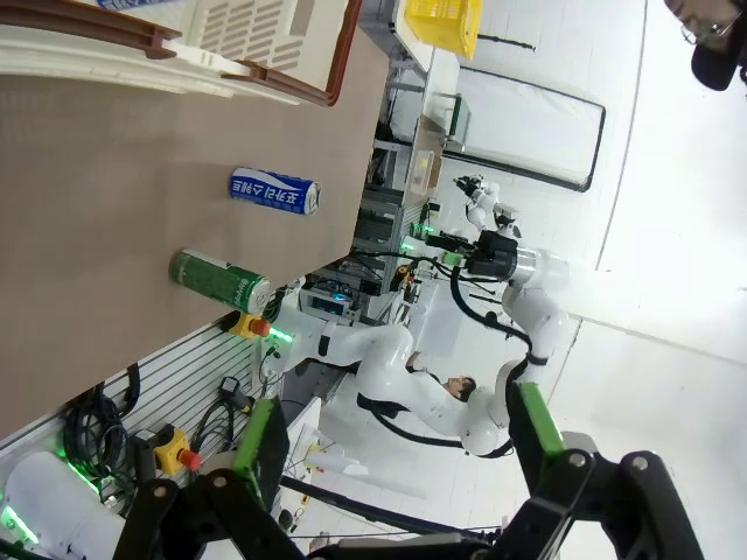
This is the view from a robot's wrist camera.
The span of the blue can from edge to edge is 47 mm.
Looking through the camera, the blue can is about 581 mm away.
